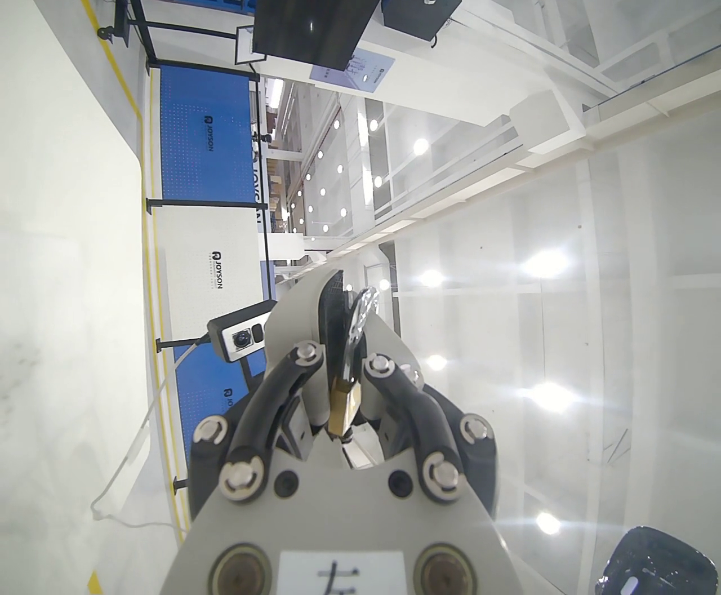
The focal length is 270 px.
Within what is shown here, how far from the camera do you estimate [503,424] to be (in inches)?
211.96

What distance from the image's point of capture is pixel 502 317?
5177 mm

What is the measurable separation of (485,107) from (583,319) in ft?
11.196

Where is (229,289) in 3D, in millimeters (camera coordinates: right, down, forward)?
(-1330, -91, 2948)

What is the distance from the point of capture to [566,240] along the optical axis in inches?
160.28

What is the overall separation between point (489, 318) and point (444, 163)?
3.447 m

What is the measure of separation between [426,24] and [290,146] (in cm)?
775.0

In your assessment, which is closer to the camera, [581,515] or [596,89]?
[596,89]

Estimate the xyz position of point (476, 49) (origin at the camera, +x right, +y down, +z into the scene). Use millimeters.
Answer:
(1415, -2769, 2817)

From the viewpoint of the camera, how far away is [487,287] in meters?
5.397

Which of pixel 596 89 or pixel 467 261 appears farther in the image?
pixel 467 261

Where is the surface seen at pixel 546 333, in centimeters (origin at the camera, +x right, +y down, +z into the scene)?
(335.6, 61.3, 450.2)

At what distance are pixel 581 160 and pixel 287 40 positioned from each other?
13.785 ft

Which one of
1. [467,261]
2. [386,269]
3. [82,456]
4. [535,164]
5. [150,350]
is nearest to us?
[82,456]

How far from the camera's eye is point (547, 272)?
4381 mm

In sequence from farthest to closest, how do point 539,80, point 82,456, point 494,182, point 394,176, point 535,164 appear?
point 394,176 > point 494,182 > point 535,164 > point 539,80 > point 82,456

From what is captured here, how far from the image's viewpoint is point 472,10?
8.859ft

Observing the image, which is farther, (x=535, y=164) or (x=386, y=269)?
(x=386, y=269)

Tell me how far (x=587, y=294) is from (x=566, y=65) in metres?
3.146

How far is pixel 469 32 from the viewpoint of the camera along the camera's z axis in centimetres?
277.0

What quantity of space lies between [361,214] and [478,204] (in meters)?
3.609

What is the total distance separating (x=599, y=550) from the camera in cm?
392.3

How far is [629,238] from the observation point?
3364 millimetres
